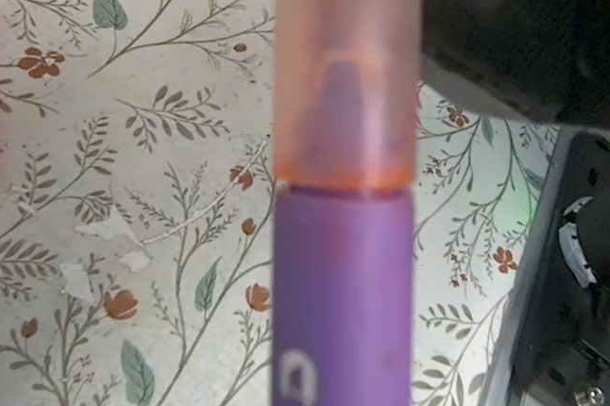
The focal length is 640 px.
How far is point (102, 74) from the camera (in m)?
0.306
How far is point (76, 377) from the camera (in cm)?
22.7
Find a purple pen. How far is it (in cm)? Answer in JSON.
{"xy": [320, 349], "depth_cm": 5.9}
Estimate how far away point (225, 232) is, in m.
0.285
